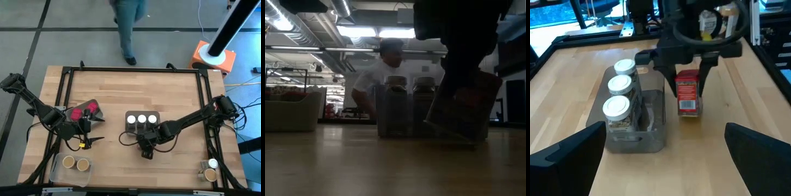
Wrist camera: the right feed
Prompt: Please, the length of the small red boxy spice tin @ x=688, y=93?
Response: 0.090 m

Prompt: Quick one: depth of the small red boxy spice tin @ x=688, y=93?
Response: 0.330 m

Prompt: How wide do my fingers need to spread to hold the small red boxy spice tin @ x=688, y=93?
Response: 0.039 m

